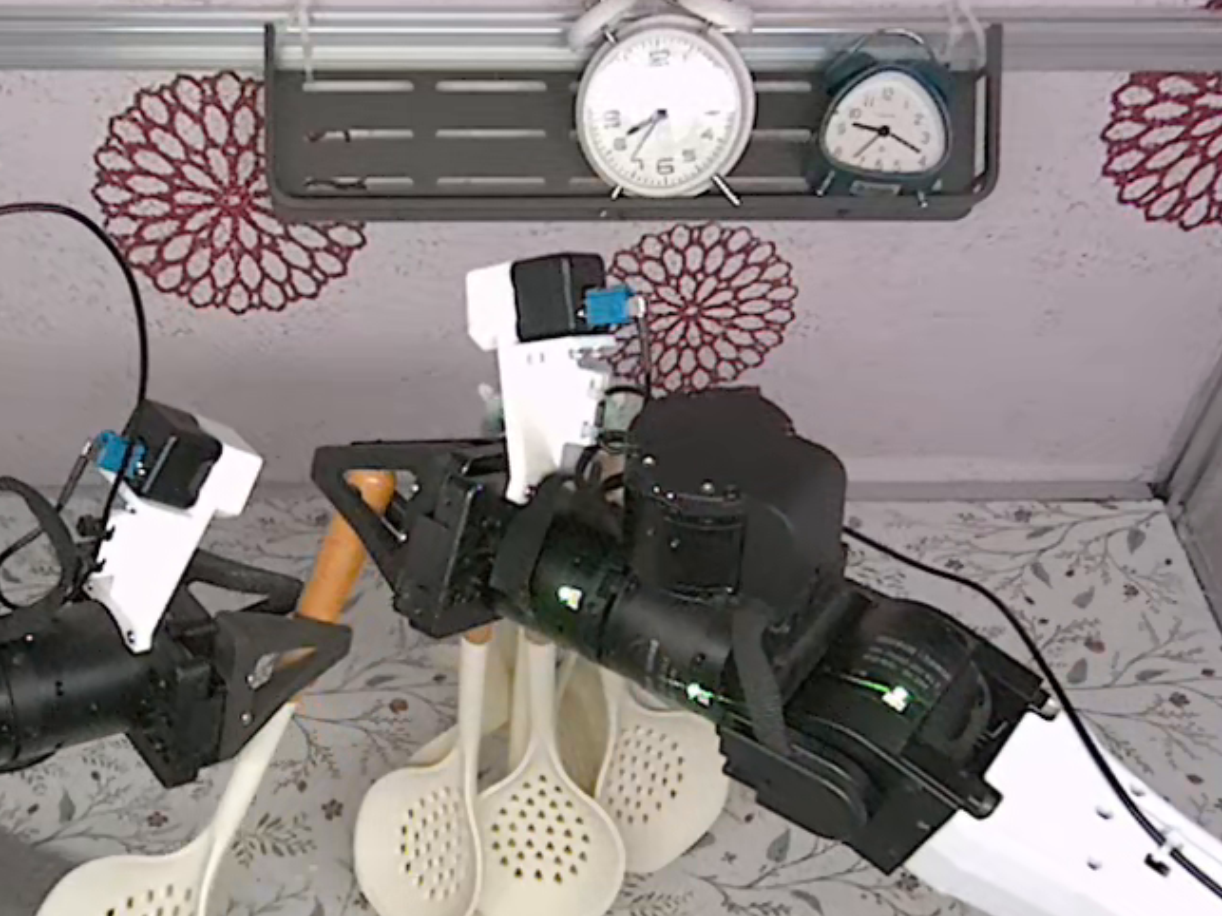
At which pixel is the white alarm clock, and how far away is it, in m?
(668, 95), 0.887 m
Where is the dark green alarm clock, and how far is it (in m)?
(888, 126), 0.915 m
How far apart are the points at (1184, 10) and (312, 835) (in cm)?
82.4
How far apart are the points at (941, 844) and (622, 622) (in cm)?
13.2
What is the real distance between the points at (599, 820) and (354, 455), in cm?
35.7
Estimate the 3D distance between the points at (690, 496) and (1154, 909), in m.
0.194
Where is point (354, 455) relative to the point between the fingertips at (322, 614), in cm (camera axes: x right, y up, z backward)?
1.9, 6.5, 7.0
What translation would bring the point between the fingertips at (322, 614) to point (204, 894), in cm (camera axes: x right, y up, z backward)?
-6.2, -13.7, -4.6
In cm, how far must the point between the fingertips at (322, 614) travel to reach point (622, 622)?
18.2
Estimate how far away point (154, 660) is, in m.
0.562
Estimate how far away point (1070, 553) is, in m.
1.203
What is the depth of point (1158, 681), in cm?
111.4
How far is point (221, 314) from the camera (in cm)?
113.6
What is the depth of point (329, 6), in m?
0.942
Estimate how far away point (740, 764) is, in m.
0.493
